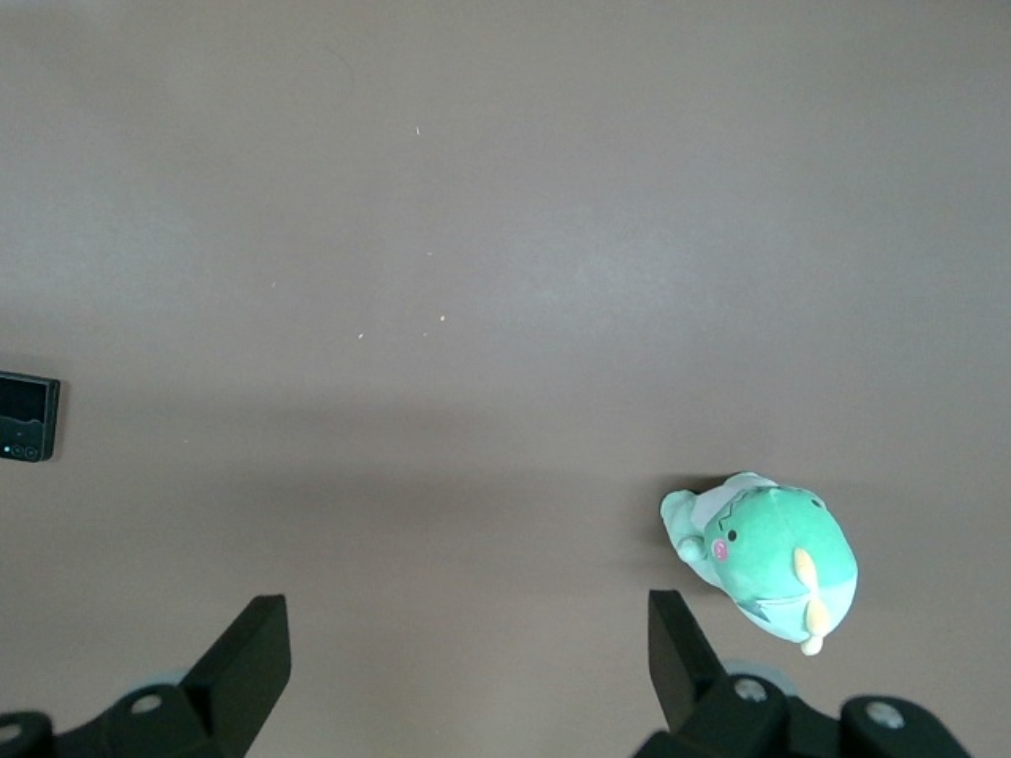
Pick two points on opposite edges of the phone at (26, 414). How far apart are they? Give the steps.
Actual size ≈ 8.4 cm
Edge pixels: (22, 459), (31, 376)
Size in the image = √((31 − 22)² + (459 − 376)²) = 83 px
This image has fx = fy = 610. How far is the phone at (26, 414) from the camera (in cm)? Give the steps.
Depth = focal length × actual size / size in the image = 610 × 8.4 / 83 = 61.7 cm
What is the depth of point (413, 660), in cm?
62.4
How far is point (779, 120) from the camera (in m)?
0.573
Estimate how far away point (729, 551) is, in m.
0.450
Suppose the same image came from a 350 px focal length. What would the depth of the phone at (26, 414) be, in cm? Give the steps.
Depth = focal length × actual size / size in the image = 350 × 8.4 / 83 = 35.4 cm
